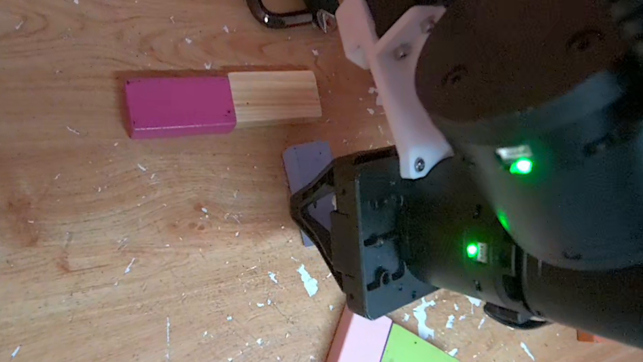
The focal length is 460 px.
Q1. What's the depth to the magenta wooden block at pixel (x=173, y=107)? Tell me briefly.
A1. It's roughly 10.1 inches from the lens.

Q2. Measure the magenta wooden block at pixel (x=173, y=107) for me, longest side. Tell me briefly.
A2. Maybe 2.3 inches.

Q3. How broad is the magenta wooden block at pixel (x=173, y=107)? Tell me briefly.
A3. Probably around 1.3 inches.

